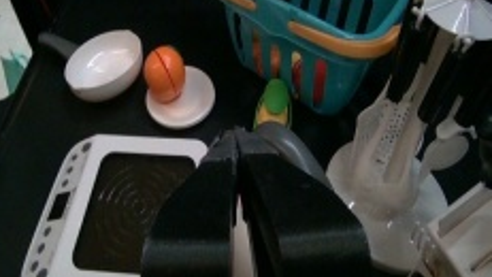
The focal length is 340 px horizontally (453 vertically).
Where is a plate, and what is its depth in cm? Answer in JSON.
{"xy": [194, 99], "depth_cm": 53.2}
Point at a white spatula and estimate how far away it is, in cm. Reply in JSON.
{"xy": [403, 113], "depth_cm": 30.4}
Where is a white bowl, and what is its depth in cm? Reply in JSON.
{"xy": [105, 62], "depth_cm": 61.6}
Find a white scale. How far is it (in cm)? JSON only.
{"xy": [130, 199], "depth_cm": 41.3}
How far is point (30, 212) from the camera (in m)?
0.441
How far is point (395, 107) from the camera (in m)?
0.309
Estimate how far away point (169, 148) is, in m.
0.460
